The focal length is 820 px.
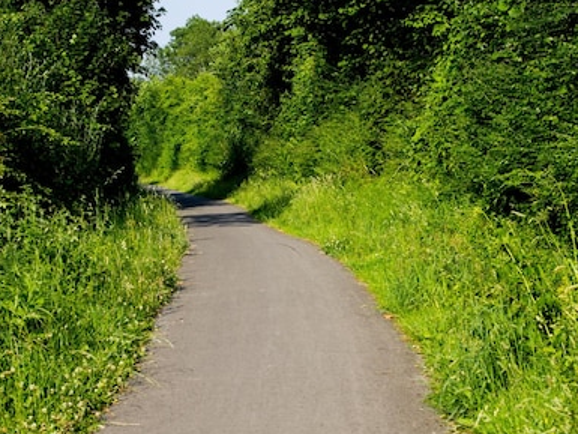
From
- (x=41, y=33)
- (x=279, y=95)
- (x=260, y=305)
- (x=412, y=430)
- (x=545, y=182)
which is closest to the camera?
(x=412, y=430)

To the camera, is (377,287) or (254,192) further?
(254,192)

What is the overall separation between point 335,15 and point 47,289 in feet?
54.1

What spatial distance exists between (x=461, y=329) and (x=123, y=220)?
825 centimetres

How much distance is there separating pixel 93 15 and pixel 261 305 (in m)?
10.4

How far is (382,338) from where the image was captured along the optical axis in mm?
8612

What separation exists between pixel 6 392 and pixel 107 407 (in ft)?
2.66

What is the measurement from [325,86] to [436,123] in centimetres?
1105

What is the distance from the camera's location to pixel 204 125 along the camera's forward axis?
144 ft

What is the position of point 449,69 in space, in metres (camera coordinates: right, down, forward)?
(2.72, -2.50, 14.15)

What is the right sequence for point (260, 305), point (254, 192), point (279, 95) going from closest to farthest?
point (260, 305) < point (254, 192) < point (279, 95)

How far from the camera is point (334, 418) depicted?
20.7ft

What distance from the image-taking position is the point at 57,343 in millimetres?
7427

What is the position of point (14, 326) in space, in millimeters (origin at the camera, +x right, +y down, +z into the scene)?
(-2565, 1025, 7517)

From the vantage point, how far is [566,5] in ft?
32.7

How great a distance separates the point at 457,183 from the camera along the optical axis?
11742 mm

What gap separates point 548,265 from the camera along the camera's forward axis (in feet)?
24.8

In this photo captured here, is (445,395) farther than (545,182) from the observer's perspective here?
No

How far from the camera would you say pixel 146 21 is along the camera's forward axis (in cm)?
2476

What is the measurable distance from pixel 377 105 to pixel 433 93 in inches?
209

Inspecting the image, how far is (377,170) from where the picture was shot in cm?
1975

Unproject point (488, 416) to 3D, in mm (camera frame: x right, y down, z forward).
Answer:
(1377, 1382, 5798)

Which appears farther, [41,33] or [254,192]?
[254,192]
